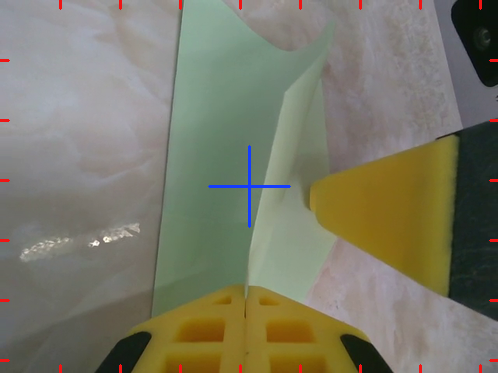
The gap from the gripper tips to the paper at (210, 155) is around 5.6 cm.
